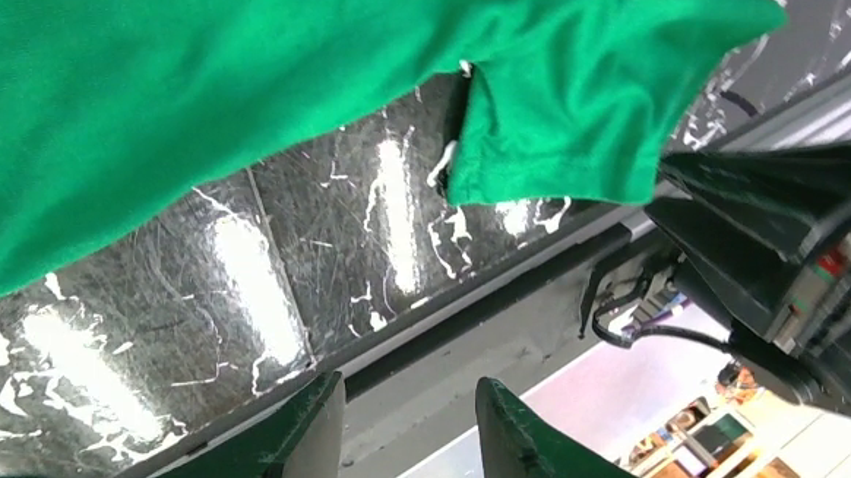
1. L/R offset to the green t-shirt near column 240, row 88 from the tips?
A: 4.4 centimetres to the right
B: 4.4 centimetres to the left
B
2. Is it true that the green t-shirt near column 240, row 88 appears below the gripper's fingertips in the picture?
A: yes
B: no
B
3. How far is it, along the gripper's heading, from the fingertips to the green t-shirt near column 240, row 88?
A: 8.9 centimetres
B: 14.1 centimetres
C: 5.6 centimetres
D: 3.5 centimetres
C
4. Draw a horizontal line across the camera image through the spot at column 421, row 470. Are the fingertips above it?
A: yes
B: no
A
